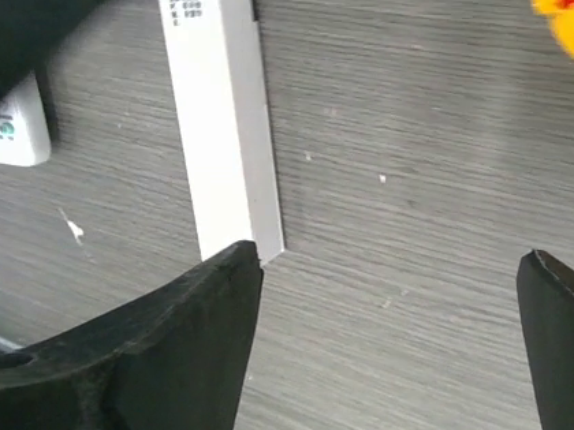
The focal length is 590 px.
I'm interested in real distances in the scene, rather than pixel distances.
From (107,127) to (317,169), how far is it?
0.399 feet

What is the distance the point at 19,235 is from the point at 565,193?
1.052 feet

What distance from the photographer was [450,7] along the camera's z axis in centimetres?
19.5

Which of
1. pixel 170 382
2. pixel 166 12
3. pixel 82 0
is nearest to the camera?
pixel 170 382

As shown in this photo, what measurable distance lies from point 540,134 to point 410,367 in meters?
0.120

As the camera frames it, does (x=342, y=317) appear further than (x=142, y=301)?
Yes

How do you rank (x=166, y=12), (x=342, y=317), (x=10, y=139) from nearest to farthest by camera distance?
(x=166, y=12)
(x=342, y=317)
(x=10, y=139)

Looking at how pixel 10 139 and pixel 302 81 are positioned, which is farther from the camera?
pixel 10 139

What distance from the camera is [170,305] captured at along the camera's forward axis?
10.8 centimetres

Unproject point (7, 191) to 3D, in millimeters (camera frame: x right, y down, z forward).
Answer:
(-160, -14, 380)

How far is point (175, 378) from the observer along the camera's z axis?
0.101 metres

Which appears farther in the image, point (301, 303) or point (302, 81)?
point (301, 303)

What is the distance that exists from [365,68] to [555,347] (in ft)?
0.460

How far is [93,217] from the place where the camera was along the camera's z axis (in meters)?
0.343

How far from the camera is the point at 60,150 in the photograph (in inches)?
13.37

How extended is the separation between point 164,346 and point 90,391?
0.070 ft

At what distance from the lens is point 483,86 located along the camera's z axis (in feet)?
0.648

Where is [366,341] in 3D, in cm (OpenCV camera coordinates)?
(3.6, 5.7, 26.5)

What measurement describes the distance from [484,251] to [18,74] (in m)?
0.161

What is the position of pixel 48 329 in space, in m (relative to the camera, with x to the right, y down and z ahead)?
(-0.146, 0.072, 0.407)

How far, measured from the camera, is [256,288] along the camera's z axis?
0.509 ft

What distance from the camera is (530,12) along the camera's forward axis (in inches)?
7.10

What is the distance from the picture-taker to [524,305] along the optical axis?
0.453 feet
